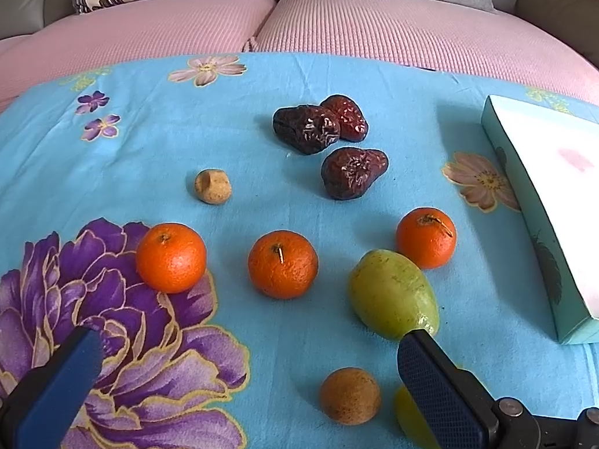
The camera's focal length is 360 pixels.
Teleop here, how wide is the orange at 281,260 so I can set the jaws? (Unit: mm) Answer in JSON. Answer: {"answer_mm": 35}
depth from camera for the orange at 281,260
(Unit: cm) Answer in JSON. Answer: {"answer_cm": 17.0}
